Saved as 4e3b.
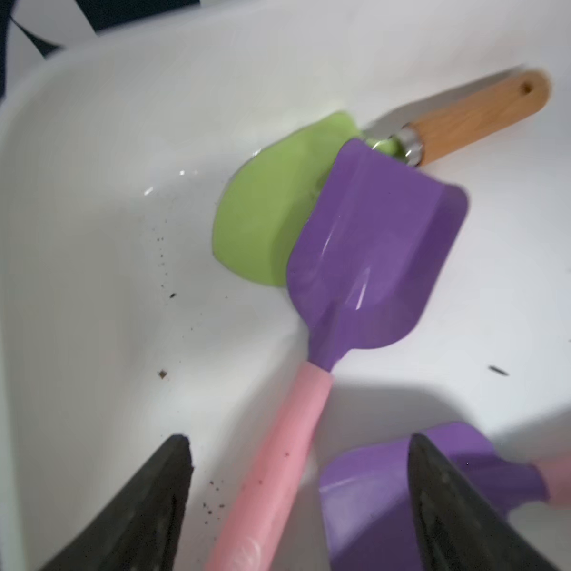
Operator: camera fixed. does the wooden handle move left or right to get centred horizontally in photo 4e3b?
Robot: Left.
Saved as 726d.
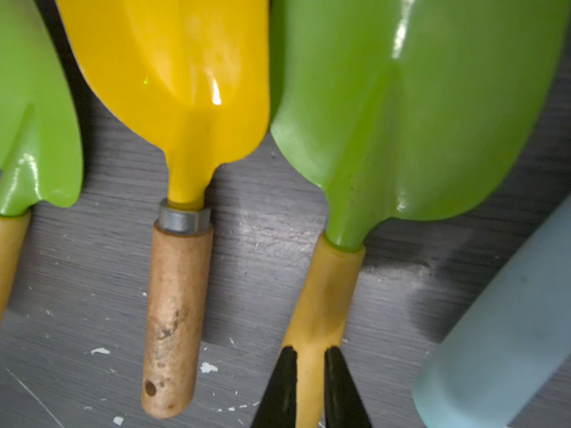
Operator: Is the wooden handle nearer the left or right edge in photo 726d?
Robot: Left.
